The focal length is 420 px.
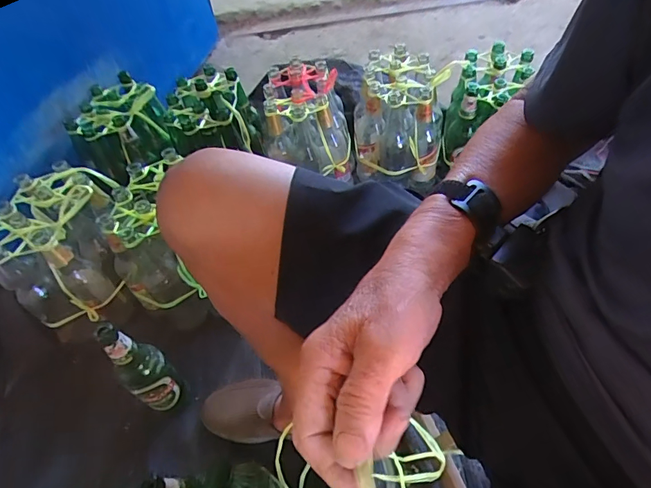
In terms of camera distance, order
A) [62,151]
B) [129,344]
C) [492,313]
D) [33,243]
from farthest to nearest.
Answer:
1. [62,151]
2. [33,243]
3. [129,344]
4. [492,313]

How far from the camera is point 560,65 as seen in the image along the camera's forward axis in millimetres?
292

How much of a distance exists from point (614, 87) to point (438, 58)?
1.62 m

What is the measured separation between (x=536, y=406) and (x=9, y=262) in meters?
0.82

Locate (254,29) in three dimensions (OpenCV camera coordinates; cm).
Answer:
(-32.0, -98.1, 196.4)

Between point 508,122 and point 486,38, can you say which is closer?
point 508,122

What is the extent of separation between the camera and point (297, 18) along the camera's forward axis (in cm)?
214.9

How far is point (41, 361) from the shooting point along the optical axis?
2.872 ft

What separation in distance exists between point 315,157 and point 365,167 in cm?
16.6

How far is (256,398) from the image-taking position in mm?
744

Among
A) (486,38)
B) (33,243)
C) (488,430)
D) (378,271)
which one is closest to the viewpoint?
(378,271)

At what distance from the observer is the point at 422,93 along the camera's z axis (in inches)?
36.56

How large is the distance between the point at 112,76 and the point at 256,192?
36.78 inches

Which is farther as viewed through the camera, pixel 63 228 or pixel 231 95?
pixel 231 95

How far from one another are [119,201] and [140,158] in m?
0.25

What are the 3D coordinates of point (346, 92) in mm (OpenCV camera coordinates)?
(66, -457, 1279)

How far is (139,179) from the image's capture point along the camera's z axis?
0.83 meters

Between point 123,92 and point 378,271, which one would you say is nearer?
point 378,271

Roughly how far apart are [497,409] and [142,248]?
0.62 metres

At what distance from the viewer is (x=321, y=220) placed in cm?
38.5

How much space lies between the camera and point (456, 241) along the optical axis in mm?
296

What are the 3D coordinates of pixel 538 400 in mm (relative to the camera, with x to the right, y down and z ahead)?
(164, 121, 316)

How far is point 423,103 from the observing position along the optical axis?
922 millimetres
